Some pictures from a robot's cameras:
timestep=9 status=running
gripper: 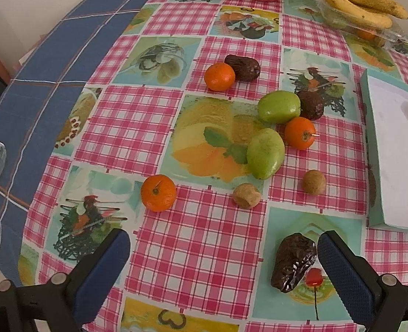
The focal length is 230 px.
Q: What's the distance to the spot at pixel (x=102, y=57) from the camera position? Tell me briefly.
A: Estimated at 33.6 centimeters.
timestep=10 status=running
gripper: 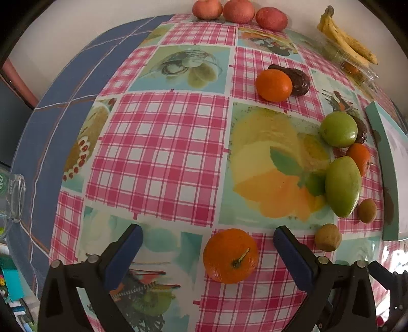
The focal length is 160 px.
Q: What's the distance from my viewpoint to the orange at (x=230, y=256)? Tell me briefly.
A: Approximately 8.0 centimeters.
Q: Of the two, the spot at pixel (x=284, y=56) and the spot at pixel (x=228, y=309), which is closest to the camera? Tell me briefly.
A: the spot at pixel (x=228, y=309)
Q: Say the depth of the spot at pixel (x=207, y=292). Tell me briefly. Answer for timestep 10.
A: It's about 9.5 centimeters away.
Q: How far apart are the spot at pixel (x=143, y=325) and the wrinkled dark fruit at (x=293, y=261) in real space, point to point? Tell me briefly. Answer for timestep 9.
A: Somewhere around 15.6 centimeters.
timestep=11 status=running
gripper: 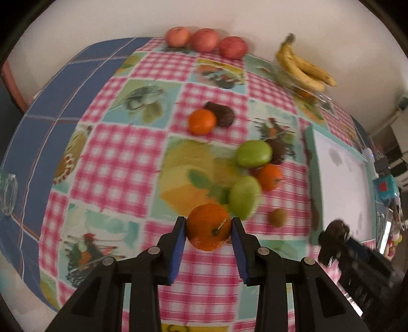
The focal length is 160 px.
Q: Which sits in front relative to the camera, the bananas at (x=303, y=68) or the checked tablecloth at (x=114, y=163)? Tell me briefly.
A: I'd say the checked tablecloth.
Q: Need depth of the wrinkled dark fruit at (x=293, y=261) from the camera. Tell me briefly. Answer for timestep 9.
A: Close to 17.2 centimeters.
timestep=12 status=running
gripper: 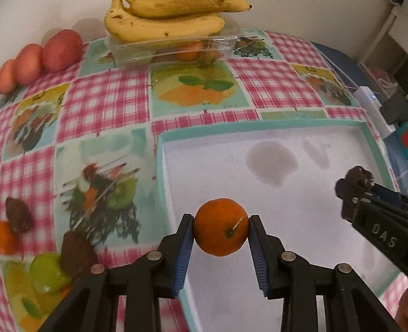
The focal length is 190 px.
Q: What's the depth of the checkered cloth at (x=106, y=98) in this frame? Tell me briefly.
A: Somewhere near 20.8 centimeters.
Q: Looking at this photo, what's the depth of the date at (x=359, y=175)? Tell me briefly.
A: Maybe 13.7 centimeters.
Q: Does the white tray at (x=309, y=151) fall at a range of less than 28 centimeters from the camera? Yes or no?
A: yes
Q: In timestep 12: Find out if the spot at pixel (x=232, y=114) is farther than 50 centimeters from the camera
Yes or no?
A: no
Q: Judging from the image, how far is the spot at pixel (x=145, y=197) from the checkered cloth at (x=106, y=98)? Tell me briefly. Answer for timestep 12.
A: Roughly 13.7 centimeters.
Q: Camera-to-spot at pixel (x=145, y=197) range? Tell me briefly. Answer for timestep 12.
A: 17.1 centimeters.
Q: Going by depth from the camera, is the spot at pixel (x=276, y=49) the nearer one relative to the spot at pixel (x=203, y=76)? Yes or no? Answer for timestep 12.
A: no
